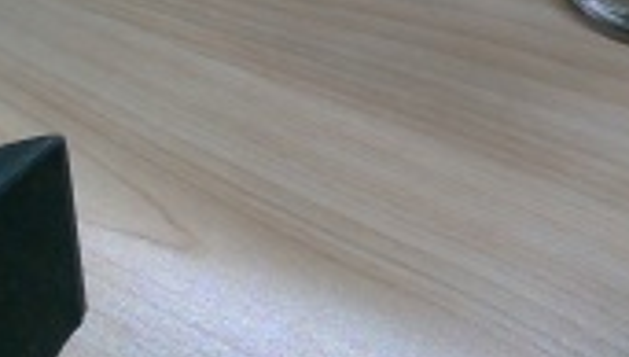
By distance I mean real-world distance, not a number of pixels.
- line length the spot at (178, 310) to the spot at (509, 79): 3.7 in
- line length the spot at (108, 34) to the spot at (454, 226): 3.9 in
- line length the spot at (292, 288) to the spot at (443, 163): 1.7 in
